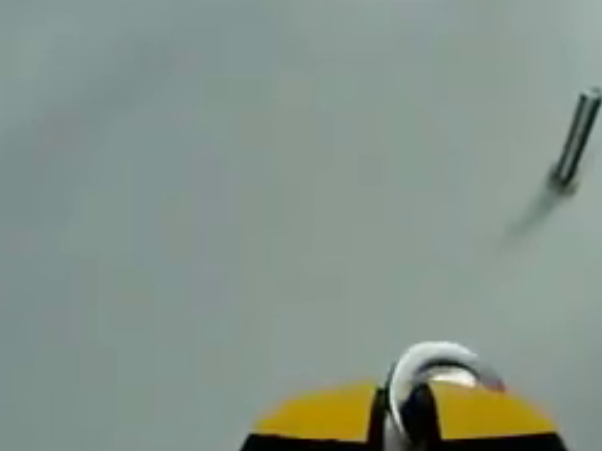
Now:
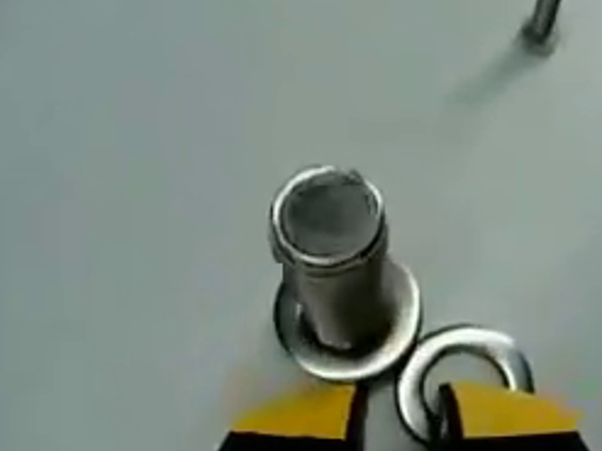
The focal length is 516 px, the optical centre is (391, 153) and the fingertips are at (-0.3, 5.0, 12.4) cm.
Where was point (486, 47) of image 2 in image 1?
[517, 193]
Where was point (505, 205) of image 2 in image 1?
[541, 329]
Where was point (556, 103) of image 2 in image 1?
[578, 239]
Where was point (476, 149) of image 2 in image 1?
[516, 286]
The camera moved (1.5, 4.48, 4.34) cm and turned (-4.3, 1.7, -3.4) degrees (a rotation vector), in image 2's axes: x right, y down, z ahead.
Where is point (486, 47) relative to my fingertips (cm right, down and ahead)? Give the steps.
In image 1: (517, 193)
Lens distortion: small
With the camera's turn undone = (517, 193) rotated by (4.3, -1.7, 3.4) degrees = (499, 161)
Disparity in y = 161 - 47 = 114 px
Pixels from centre = 161 - 153 = 8 px
Depth = (focal length × move down - pixels from centre × move ahead) / disparity = (516 × 4.48 - 8 × 4.34) / 114 = (2311.68 - 34.72) / 114 = 2276.96 / 114 = 20.0 cm
Right of the camera = (x - centre x) × depth / focal length = (486 - 391) × 20.0 / 516 = 3.7 cm
Down from the camera = (y - centre y) × depth / focal length = (47 - 153) × 20.0 / 516 = -4.1 cm
From the fingertips = (right, down, depth) - fingertips = (3.7, -4.1, 20.0) - (-0.3, 5.0, 12.4) = (4.0, -9.1, 7.6) cm
Between the fingers? no
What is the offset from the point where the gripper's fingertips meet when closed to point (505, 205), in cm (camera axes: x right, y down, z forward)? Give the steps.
In image 1: (541, 329)
Lens distortion: too large to triangulate
Depth ≈ 15.6 cm
Right of the camera = (x - centre x) × depth / focal length = (505 - 391) × 15.6 / 516 = 3.4 cm
Down from the camera = (y - centre y) × depth / focal length = (205 - 153) × 15.6 / 516 = 1.6 cm
From the fingertips = (right, down, depth) - fingertips = (3.4, 1.6, 15.6) - (-0.3, 5.0, 12.4) = (3.7, -3.4, 3.2) cm
Between the fingers? no
